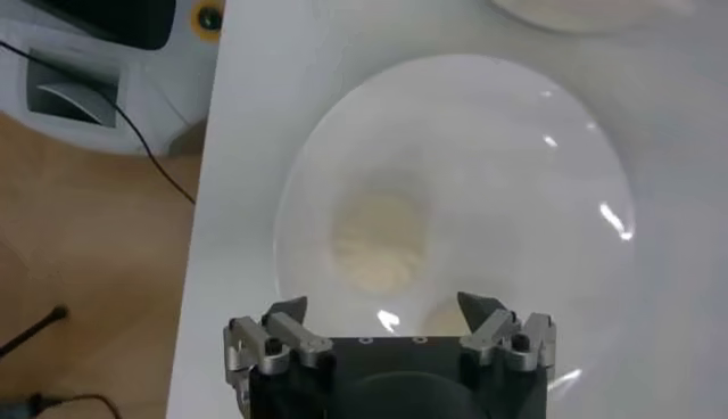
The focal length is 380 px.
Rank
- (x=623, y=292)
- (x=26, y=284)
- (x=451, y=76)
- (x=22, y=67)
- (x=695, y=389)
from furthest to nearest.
(x=26, y=284) > (x=22, y=67) > (x=695, y=389) > (x=623, y=292) > (x=451, y=76)

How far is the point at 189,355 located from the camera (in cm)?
30.9

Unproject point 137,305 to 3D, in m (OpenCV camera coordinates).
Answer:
(-0.617, 0.239, 0.998)

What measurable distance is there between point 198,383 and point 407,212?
8.91 inches

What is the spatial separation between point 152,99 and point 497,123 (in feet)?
2.46

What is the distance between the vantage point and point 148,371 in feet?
3.31

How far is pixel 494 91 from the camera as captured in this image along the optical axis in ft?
1.01

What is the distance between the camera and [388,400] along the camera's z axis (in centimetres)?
12.6

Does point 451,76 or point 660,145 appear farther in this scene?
point 660,145

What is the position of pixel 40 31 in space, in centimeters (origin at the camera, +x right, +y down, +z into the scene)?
(-64.9, -36.7, 74.0)

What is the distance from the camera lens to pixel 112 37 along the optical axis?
0.72 meters

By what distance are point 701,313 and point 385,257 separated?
32.2 centimetres

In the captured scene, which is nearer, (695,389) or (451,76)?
(451,76)

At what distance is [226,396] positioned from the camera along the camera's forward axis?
0.31 metres

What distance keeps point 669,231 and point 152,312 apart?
3.639ft

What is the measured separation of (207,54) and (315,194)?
649mm

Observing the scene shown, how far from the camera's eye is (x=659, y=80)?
0.34m

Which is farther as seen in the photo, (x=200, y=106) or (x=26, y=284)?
(x=26, y=284)

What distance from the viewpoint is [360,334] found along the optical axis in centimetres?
31.9

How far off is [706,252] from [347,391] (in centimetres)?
41.0

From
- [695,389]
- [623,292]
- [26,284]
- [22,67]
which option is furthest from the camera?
[26,284]

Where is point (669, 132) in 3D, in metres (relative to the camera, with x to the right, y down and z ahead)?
(0.285, -0.079, 0.350)

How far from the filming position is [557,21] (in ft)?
1.02
